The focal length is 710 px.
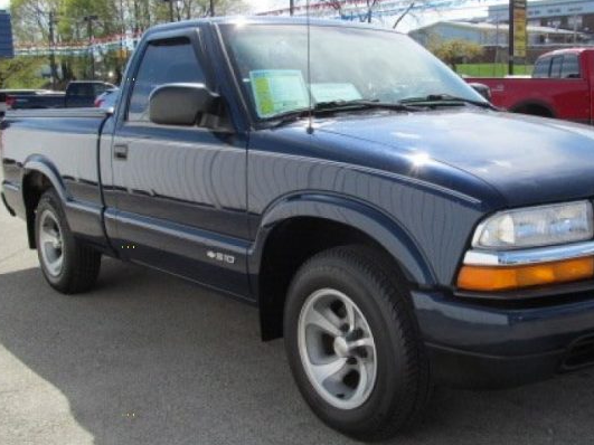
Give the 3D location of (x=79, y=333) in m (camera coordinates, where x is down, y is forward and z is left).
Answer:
(0.69, 4.62, 1.36)

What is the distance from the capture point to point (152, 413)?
3452 mm

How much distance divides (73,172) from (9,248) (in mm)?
2630

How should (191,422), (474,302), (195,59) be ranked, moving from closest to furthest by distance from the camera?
1. (474,302)
2. (191,422)
3. (195,59)

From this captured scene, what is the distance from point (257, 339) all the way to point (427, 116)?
1.78 meters

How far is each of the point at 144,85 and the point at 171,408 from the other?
1981 millimetres

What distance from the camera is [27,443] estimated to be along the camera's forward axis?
3217 millimetres

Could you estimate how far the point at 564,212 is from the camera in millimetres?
2569

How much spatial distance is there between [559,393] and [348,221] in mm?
1456

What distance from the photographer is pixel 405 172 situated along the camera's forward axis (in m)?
2.71

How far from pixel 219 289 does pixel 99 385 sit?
0.80 metres

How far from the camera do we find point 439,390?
3.48 meters

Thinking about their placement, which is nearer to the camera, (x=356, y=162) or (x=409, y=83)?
(x=356, y=162)

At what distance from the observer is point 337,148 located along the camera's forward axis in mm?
3019

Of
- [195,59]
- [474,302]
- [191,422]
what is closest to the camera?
[474,302]

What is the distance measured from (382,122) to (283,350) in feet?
5.12

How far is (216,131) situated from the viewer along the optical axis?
3.62m

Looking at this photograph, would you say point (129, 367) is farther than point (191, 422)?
Yes

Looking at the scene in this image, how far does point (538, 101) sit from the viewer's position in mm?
12178

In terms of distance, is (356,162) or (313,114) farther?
(313,114)

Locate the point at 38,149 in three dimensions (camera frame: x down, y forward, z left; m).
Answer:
(-0.56, 5.54, 1.95)

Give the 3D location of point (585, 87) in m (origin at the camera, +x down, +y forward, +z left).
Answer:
(-2.36, 12.12, -5.06)

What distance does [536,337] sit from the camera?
8.03ft
